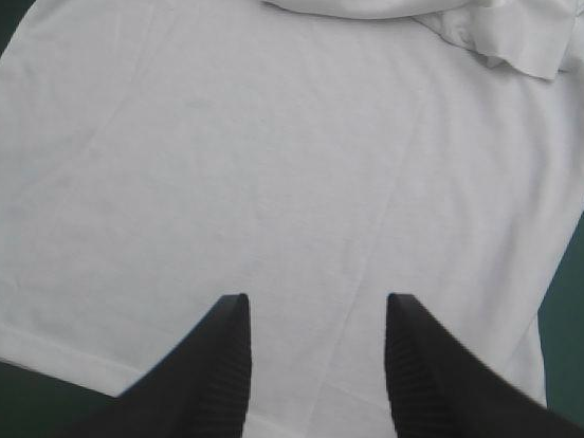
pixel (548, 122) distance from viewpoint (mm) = 395
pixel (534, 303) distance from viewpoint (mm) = 354
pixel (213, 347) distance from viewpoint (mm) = 94
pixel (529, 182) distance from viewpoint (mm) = 382
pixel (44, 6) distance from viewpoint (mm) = 496
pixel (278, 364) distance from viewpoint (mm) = 364
